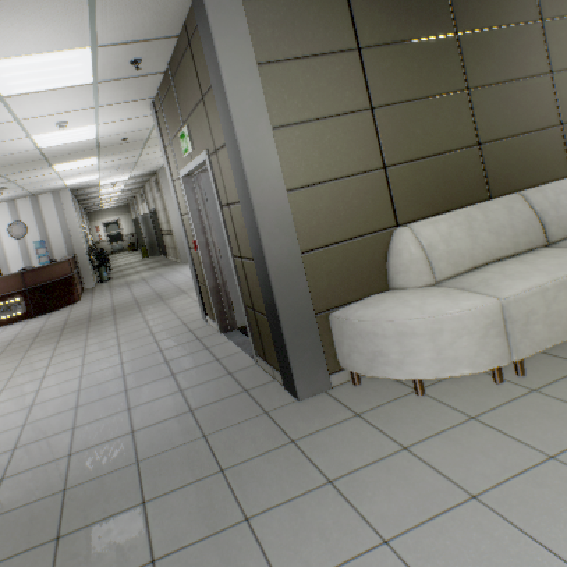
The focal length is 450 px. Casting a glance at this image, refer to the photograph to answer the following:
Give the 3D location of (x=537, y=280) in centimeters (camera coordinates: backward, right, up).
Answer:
(-337, 173, 5)

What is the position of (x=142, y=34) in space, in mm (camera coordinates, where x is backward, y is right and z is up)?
(-3651, -1267, 2248)

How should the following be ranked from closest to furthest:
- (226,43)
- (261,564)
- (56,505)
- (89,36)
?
(261,564)
(56,505)
(226,43)
(89,36)

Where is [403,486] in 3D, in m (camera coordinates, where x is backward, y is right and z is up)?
(-2.53, 0.59, -1.02)

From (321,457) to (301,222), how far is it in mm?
1658

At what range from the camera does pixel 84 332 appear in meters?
7.71

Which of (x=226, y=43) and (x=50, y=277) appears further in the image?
(x=50, y=277)

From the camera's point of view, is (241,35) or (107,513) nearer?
(107,513)

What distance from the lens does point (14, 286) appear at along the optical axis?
1015 cm

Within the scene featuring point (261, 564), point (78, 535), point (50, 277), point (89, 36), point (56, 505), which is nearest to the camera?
point (261, 564)

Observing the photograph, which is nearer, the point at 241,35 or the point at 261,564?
the point at 261,564

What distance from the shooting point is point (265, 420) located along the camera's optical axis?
3467mm

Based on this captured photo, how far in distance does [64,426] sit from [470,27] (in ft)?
16.8

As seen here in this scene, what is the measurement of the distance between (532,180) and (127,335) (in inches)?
222

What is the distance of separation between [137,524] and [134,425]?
1277mm

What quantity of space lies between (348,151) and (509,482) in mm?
2414

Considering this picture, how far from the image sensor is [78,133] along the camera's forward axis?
6573 millimetres

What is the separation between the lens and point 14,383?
5596 millimetres

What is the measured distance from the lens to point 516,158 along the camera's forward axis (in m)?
4.30

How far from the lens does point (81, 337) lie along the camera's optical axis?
289 inches

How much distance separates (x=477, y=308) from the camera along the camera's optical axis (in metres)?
3.18

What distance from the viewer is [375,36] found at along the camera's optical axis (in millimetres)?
3612

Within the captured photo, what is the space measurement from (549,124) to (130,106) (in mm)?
4981
